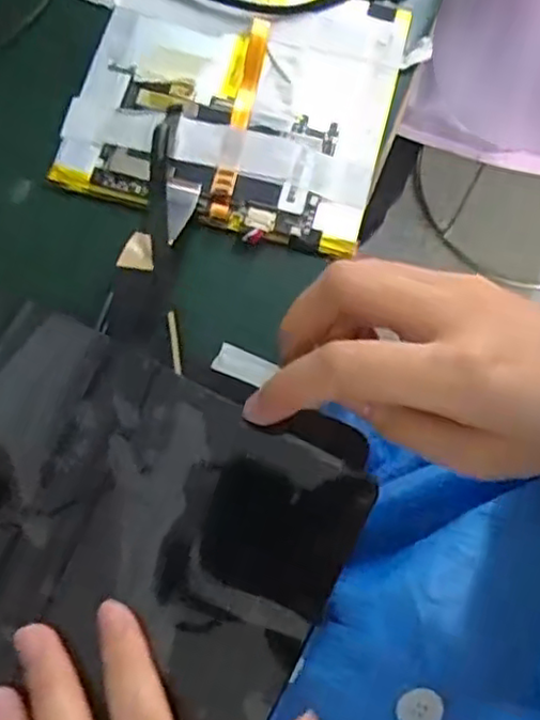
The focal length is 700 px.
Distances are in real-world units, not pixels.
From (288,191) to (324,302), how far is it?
8.5cm

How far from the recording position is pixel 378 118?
0.31 metres

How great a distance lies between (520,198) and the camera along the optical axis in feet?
3.80

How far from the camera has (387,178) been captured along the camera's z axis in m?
1.11

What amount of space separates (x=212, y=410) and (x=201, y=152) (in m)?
0.12

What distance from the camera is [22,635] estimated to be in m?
0.21

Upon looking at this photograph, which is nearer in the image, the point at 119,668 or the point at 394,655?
the point at 119,668

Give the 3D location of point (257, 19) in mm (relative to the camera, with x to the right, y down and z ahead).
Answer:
(-6, -149, 318)

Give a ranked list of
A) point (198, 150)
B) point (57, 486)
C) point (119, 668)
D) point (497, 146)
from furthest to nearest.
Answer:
point (497, 146), point (198, 150), point (57, 486), point (119, 668)

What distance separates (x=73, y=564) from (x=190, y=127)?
18.2 cm

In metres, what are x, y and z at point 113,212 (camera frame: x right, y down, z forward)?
(-0.064, -0.061, 0.292)

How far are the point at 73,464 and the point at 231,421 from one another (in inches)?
2.15

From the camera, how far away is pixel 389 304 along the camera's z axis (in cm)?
21.9

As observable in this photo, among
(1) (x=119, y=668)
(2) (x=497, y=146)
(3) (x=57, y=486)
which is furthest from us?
(2) (x=497, y=146)

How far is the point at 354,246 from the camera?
11.38 inches

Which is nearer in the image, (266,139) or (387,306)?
(387,306)

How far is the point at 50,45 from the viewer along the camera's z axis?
318mm

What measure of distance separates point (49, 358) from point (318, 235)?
0.12 metres

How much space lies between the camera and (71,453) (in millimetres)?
231

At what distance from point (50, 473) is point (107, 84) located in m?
0.17

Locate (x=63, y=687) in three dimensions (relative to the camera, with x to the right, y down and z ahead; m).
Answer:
(-0.060, 0.095, 0.199)

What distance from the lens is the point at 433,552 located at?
35.0 cm

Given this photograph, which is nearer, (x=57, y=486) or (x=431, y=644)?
(x=57, y=486)
